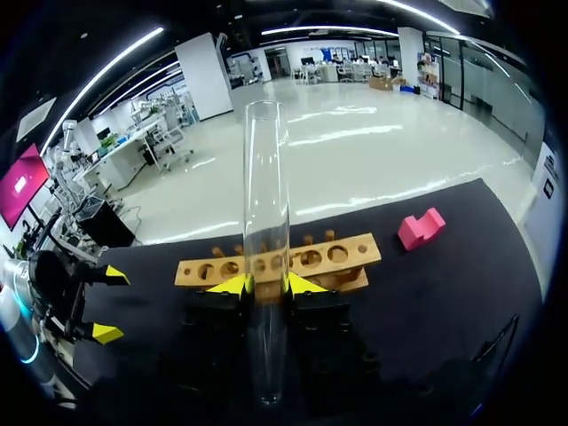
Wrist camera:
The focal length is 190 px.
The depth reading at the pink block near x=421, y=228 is 8.7 inches.
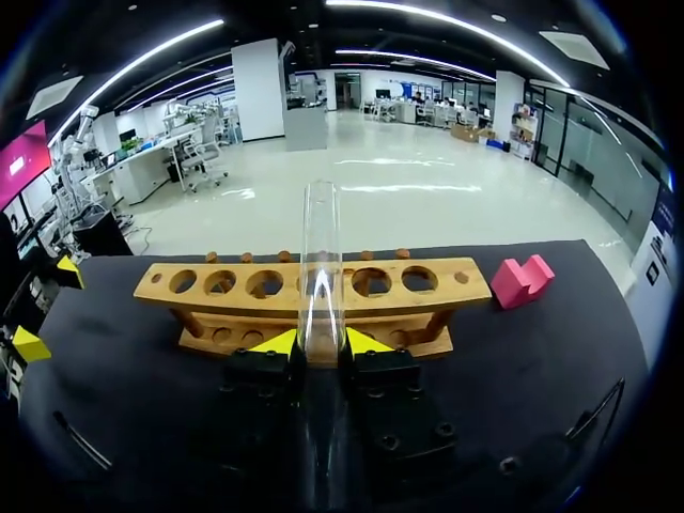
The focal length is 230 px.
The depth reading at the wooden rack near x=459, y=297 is 4.3 inches.
